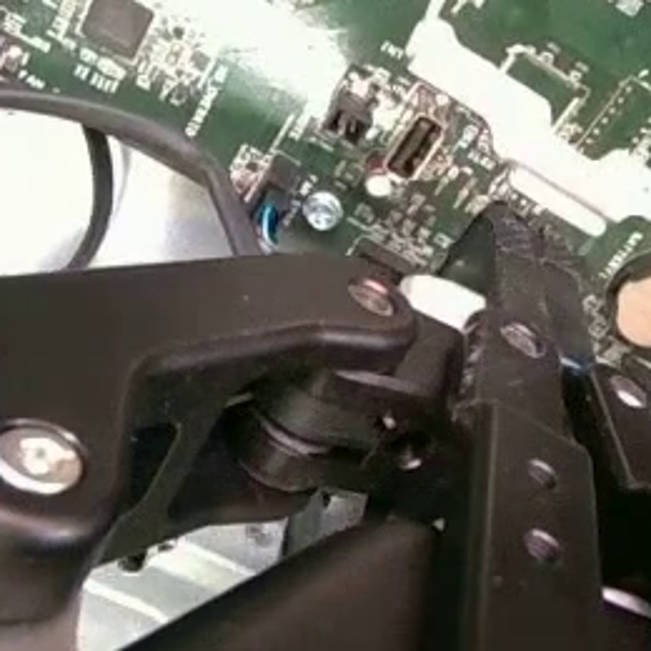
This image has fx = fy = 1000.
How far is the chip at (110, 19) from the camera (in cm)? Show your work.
Actual span ≈ 1.1 cm
Edges: (87, 8), (143, 36)
Span in pixels = sqrt((143 - 87)^2 + (36 - 8)^2) = 63 px
Distance = focal length * actual span / span in pixels = 1000 * 1.1 / 63 = 17.5 cm
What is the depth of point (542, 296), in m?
0.14
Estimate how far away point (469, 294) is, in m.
0.14
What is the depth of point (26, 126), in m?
0.21
